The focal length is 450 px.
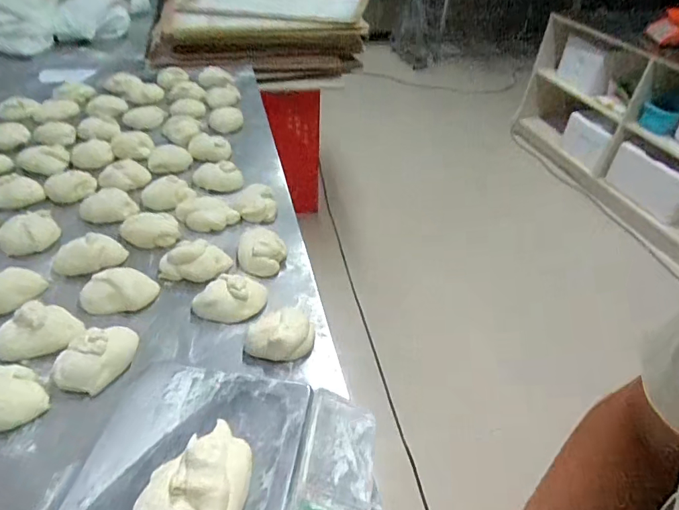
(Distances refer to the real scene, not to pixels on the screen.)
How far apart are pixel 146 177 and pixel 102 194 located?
0.107 metres

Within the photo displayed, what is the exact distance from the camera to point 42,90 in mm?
1733

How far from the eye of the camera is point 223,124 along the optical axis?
1.447 metres

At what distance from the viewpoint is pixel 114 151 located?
4.117 feet

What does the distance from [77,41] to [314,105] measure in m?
1.097

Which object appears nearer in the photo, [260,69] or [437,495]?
[437,495]

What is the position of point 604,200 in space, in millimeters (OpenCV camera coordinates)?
(1446, -299, 2480)

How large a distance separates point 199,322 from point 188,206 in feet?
1.033

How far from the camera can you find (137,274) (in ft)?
2.758

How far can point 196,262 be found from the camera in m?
0.884

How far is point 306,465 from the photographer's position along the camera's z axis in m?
0.516

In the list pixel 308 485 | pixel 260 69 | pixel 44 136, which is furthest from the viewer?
pixel 260 69

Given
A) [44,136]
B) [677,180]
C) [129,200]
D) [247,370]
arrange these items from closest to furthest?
1. [247,370]
2. [129,200]
3. [44,136]
4. [677,180]

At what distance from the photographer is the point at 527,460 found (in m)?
1.325

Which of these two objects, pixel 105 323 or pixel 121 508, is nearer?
pixel 121 508

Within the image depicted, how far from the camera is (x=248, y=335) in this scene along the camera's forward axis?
29.39 inches

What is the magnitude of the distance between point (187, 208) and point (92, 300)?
0.285 m

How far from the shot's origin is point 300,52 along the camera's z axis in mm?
2211

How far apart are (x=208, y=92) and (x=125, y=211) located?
796 mm

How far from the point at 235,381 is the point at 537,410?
115.8 cm

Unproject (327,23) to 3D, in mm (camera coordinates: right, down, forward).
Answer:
(-50, -984, 1933)

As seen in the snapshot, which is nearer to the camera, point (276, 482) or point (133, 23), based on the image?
point (276, 482)

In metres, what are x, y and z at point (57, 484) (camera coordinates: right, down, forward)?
(-0.369, 0.300, 0.593)
